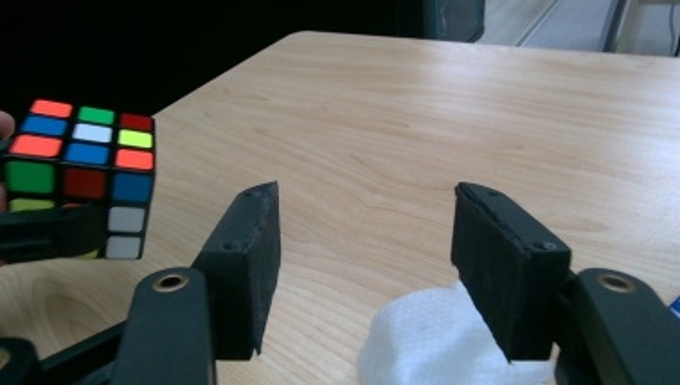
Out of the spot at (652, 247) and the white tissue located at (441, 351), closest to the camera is the white tissue located at (441, 351).
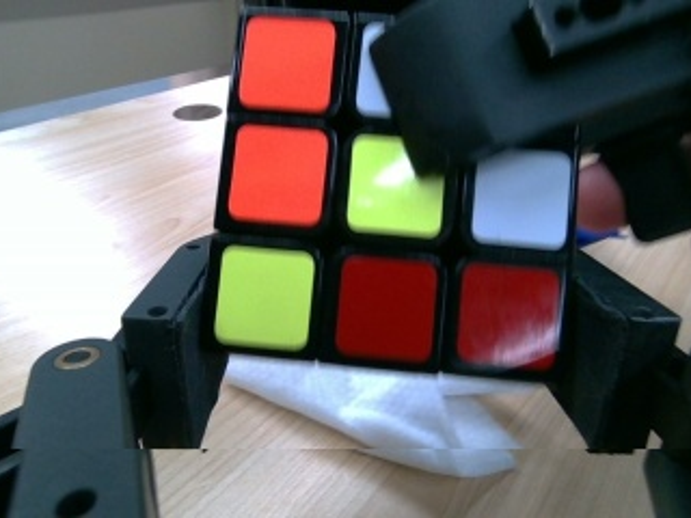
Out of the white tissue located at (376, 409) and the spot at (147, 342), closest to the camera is the spot at (147, 342).
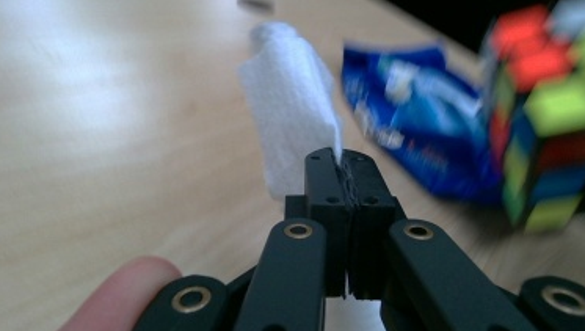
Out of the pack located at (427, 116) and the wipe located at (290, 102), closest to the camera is the wipe.
